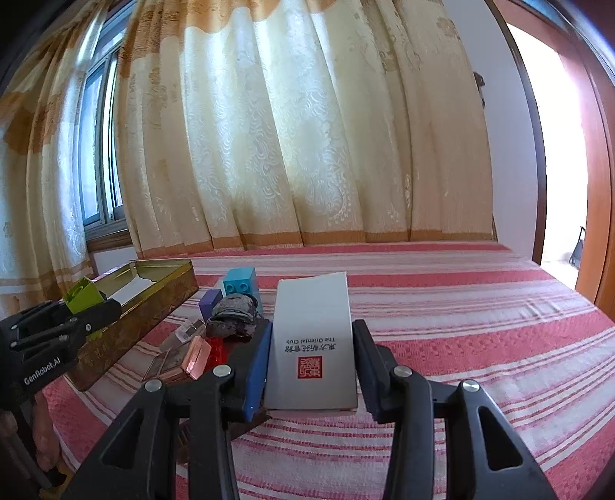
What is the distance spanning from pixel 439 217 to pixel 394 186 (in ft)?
0.45

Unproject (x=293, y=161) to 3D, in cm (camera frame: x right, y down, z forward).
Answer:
(-3.2, -20.9, 52.9)

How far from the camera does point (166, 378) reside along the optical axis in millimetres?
142

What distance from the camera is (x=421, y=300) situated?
0.28m

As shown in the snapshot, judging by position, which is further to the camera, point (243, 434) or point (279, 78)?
point (279, 78)

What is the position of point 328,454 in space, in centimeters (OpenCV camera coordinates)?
(1.3, 12.8, 10.7)

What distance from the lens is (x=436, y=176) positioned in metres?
0.47

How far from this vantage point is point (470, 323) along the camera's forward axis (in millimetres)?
212

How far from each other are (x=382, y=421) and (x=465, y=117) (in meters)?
0.61

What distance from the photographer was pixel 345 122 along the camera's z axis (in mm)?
478

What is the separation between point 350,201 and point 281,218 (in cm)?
16.9

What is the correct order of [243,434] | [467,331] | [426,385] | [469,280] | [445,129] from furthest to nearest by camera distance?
[445,129] > [469,280] > [467,331] > [243,434] > [426,385]

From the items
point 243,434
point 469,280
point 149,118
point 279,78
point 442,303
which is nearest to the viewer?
point 243,434

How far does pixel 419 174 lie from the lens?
46.7cm

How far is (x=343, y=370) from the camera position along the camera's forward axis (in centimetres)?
9.0

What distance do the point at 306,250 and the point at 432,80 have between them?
1.700 feet

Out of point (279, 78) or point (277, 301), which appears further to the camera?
point (279, 78)

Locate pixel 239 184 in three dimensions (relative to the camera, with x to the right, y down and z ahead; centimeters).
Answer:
(-17.6, -17.0, 57.9)

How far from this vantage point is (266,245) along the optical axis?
1.940 feet

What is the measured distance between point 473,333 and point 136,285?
574mm

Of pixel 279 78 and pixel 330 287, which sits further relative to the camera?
pixel 279 78

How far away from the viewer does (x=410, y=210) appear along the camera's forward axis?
1.700 feet

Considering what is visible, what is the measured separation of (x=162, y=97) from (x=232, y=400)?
746 mm
